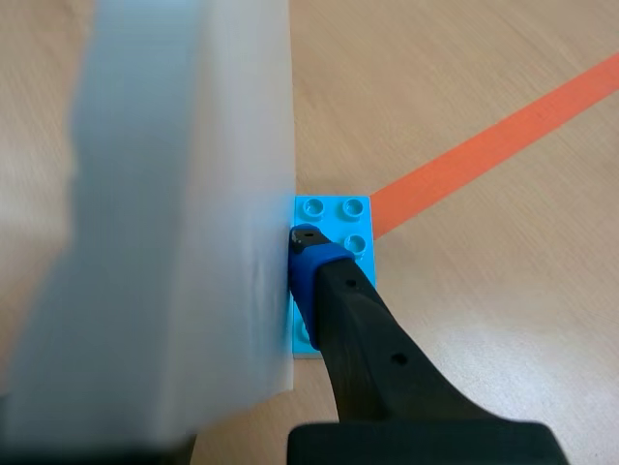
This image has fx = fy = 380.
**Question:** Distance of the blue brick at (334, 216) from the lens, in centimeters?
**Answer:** Looks like 15 cm.

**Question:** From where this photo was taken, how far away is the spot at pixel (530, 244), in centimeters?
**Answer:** Depth: 19 cm.

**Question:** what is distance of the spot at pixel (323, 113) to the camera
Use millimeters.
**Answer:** 215 mm, roughly.

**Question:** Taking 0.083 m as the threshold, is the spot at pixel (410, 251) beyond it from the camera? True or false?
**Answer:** True.

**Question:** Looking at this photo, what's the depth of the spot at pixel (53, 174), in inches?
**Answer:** The spot at pixel (53, 174) sits about 7 in away.

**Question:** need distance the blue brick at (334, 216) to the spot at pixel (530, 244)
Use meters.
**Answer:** They're about 0.11 m apart.

